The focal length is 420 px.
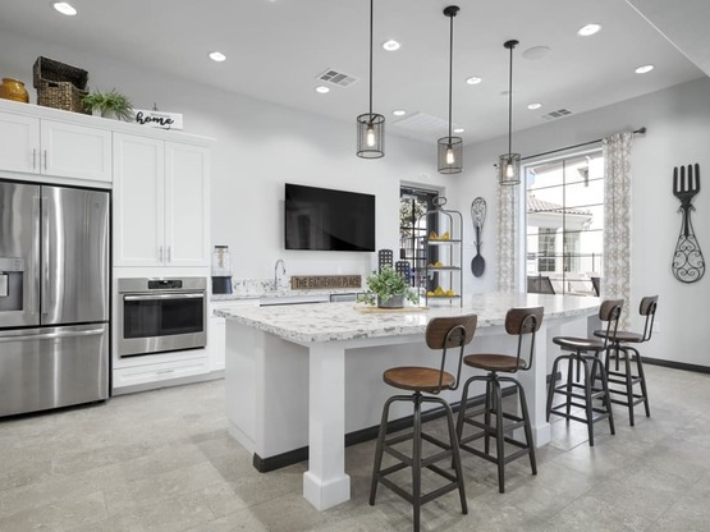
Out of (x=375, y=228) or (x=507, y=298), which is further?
(x=375, y=228)

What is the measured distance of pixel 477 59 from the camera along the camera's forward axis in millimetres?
4240

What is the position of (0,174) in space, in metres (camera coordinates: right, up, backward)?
(-2.73, 0.70, -3.24)

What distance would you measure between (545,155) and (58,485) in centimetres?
648

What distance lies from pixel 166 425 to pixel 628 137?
588 centimetres

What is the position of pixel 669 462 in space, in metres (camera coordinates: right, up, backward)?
(1.90, -1.18, -2.51)

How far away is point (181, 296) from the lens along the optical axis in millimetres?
4043

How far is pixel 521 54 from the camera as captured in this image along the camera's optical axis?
4.14 m

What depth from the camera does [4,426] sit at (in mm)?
3110

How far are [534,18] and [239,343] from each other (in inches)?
139

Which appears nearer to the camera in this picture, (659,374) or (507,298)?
(507,298)

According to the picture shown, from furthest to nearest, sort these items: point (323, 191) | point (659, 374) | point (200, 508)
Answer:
point (323, 191), point (659, 374), point (200, 508)

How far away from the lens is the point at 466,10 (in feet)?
11.2

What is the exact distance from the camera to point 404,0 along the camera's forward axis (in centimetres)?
329

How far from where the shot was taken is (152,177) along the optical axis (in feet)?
12.9

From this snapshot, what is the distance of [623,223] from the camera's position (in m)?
5.18

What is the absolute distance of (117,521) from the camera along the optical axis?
6.35 feet

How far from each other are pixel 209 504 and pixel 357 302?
5.29 ft

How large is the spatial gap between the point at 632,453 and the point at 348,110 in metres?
4.83

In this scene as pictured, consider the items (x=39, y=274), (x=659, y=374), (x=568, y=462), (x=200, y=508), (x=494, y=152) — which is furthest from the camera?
(x=494, y=152)

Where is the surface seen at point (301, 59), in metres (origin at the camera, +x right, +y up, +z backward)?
(-0.55, 2.11, -4.29)

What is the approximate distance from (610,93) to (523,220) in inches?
82.4

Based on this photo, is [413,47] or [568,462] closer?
[568,462]
